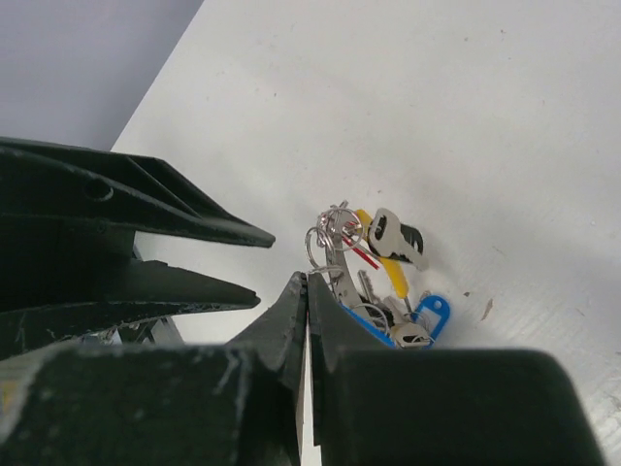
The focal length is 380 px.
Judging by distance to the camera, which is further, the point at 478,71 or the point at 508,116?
the point at 478,71

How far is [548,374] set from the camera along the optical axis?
0.03 meters

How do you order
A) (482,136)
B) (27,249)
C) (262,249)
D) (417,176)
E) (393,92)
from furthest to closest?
(262,249)
(393,92)
(417,176)
(482,136)
(27,249)

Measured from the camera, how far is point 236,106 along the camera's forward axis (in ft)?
1.55

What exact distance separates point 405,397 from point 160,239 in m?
0.50

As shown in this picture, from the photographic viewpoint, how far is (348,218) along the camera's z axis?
20.0 centimetres

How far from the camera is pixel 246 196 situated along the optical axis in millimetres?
415

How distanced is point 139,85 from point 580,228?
0.70 metres

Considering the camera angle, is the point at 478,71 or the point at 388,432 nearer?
the point at 388,432

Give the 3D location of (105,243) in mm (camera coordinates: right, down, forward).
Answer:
(-102, 4, 185)

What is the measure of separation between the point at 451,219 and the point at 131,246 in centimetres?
21.6

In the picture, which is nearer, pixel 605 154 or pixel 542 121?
pixel 605 154

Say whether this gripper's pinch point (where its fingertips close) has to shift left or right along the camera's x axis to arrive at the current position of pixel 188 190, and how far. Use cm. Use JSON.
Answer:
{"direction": "left", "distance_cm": 6.1}

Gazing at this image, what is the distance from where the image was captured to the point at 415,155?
1.018 feet

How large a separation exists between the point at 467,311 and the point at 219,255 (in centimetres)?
26.3

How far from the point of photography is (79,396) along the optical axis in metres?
0.03

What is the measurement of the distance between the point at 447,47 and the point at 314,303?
0.990 ft

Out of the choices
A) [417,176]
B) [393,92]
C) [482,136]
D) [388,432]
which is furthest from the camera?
[393,92]

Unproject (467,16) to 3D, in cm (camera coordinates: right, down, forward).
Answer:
(13.2, -18.6, 31.7)

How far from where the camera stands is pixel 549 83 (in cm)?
26.5

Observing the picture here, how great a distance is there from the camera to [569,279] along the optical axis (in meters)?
0.23

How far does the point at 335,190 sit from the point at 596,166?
0.636 ft

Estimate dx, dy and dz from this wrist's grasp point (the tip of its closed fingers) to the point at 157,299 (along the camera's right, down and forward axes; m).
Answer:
(-0.066, 0.010, 0.016)

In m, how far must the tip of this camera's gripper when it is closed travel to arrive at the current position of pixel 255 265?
0.24

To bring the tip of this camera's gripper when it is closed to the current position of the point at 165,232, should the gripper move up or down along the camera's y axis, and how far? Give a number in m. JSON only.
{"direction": "up", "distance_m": 0.019}

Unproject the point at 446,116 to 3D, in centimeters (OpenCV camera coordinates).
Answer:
(10.9, -9.7, 30.4)

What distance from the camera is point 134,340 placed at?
18.10 inches
